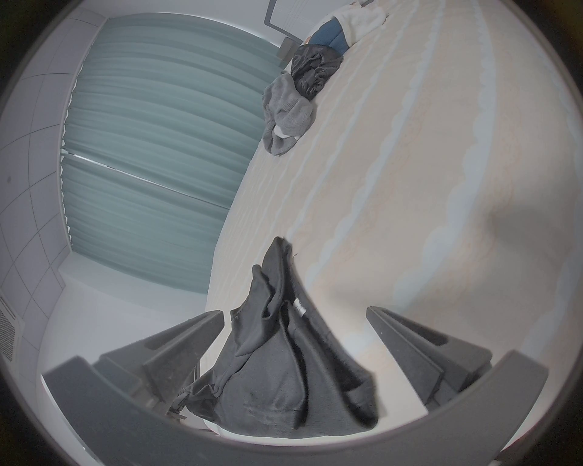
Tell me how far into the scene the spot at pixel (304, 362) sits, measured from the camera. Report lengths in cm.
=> 11.1 cm
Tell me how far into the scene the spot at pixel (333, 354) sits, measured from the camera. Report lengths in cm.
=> 9.8 cm
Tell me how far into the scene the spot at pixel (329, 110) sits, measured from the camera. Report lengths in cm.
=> 23.0 cm
